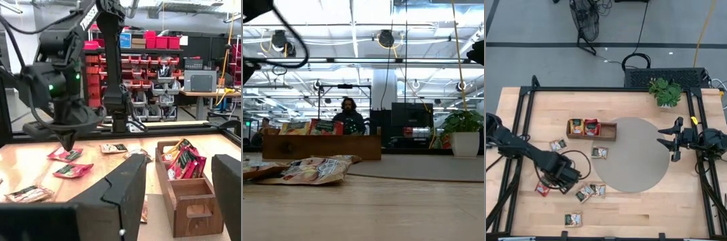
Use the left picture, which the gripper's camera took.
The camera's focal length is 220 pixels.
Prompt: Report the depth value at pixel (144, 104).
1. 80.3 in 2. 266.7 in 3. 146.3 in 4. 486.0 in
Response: 1

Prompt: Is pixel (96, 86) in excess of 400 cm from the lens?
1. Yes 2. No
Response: 2

